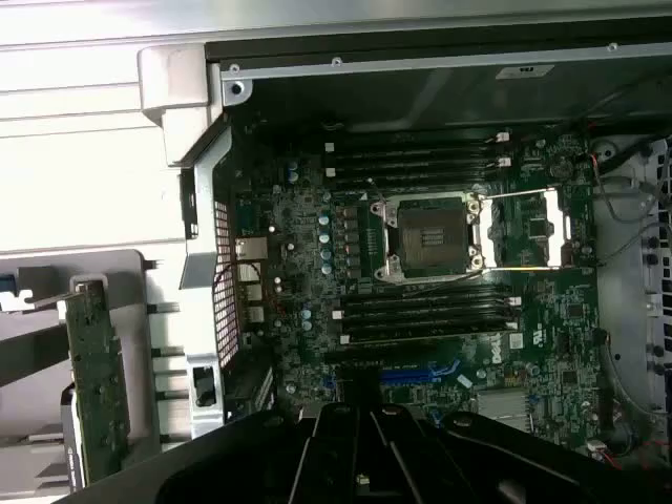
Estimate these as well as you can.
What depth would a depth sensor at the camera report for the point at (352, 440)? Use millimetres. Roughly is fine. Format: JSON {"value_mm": 90}
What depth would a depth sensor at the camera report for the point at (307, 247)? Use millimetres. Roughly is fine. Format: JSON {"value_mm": 351}
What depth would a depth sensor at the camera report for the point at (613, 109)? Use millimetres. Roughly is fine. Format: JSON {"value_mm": 328}
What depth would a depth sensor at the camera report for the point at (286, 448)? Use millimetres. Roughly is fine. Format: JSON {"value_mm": 97}
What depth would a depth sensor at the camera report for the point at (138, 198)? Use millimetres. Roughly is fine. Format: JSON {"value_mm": 367}
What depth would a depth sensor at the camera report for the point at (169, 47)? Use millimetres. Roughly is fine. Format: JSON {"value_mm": 199}
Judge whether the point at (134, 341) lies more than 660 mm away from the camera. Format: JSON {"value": false}
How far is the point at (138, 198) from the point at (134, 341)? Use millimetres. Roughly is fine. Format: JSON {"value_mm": 127}
